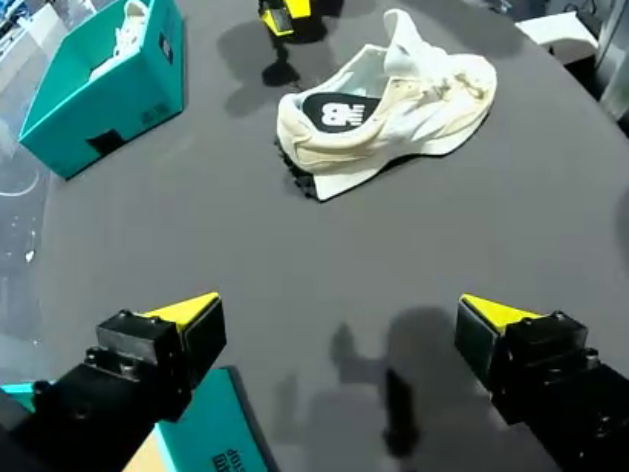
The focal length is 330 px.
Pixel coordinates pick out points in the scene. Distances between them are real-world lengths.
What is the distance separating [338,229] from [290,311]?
0.10 meters

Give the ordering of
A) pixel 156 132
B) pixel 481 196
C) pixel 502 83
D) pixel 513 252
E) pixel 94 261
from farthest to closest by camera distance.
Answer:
1. pixel 156 132
2. pixel 94 261
3. pixel 502 83
4. pixel 481 196
5. pixel 513 252

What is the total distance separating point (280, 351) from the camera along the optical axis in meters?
0.32

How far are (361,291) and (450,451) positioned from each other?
194mm

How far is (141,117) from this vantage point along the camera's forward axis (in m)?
0.45

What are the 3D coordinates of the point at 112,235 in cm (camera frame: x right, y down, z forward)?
(-30.5, 1.1, 42.1)

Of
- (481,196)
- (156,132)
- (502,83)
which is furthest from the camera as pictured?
(156,132)

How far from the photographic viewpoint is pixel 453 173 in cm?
34.4

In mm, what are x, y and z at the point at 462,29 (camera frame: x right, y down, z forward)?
(247, -345, 425)

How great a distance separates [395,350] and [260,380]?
0.14 m

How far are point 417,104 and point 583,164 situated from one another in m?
0.25

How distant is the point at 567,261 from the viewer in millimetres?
278

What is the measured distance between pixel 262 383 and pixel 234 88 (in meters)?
0.42

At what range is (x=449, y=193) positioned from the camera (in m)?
0.34

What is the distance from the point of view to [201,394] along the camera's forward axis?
0.833 ft

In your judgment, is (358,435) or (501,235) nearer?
(358,435)

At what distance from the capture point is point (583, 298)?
10.22 inches

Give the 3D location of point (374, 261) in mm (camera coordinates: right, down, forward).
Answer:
(61, 27, 332)

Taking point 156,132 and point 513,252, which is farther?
point 156,132

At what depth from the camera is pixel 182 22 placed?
598 mm

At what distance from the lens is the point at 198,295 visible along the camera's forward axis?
0.36 meters

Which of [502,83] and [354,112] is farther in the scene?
[502,83]

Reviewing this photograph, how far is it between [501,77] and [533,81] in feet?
0.18
